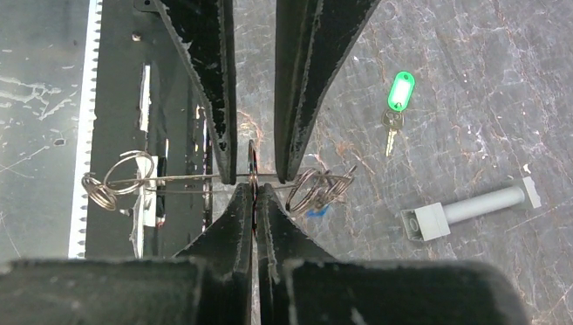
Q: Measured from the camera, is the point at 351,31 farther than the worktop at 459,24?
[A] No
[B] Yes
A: A
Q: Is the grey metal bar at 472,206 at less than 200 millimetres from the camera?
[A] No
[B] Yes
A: A
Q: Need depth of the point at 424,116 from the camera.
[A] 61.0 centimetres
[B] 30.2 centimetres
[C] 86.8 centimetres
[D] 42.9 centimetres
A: D
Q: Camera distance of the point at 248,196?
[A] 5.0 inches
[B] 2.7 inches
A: A
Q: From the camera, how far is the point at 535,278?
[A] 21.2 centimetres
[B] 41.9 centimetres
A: B
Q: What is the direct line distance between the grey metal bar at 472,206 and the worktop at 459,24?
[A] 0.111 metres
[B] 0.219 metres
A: B
